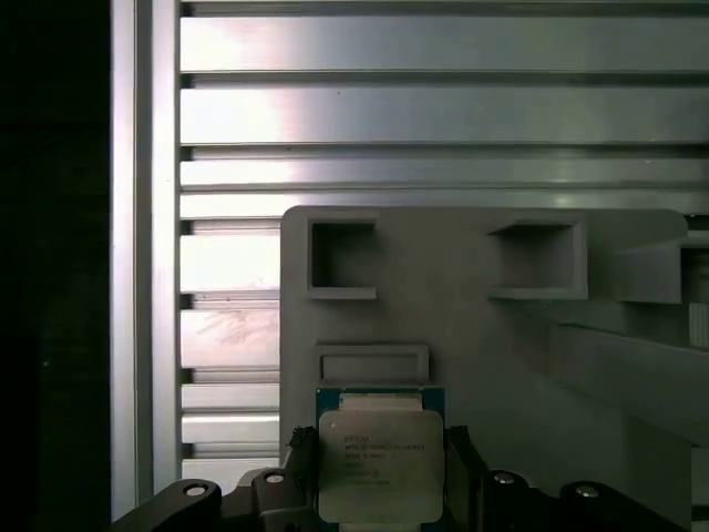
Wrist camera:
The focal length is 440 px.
Ranking point (129, 42) and the cpu at (377, 460) by depth, the farther comes out as point (129, 42).
Measured from the camera, the farther of point (350, 454) and point (479, 313) is point (479, 313).
Between point (86, 47) and point (478, 78), the one that comes first in depth is point (478, 78).
